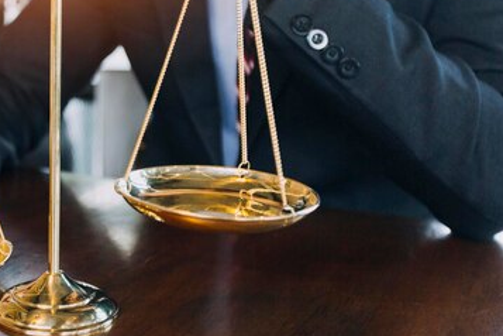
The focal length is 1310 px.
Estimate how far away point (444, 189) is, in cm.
105.8
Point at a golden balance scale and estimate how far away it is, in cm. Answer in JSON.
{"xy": [138, 187], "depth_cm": 88.8}
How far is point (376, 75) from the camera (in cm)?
103.3
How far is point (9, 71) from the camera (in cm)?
135.4
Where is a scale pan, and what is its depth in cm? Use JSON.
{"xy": [216, 198], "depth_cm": 90.6}
